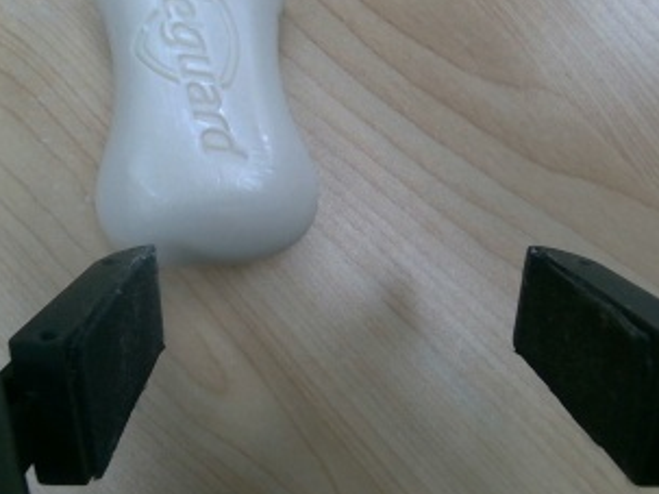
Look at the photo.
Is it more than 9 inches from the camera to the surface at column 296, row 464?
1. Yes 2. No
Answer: 2. No
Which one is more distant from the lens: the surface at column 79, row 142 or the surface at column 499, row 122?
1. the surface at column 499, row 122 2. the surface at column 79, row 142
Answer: 1. the surface at column 499, row 122
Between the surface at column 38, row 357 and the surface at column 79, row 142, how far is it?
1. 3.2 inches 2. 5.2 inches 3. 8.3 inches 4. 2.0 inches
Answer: 1. 3.2 inches
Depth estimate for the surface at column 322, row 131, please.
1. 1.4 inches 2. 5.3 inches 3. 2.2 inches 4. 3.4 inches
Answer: 2. 5.3 inches
